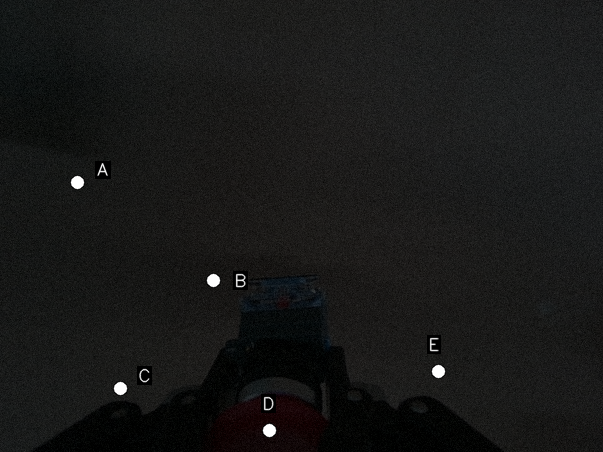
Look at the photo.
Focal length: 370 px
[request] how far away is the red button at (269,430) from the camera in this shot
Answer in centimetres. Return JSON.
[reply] {"estimate_cm": 10.8}
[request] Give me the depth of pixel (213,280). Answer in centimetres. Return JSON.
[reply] {"estimate_cm": 19.8}
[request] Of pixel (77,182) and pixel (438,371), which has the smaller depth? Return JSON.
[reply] {"estimate": "pixel (77,182)"}
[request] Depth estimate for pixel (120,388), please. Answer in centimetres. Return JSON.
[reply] {"estimate_cm": 22.3}
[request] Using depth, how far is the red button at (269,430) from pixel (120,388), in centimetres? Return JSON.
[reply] {"estimate_cm": 15.9}
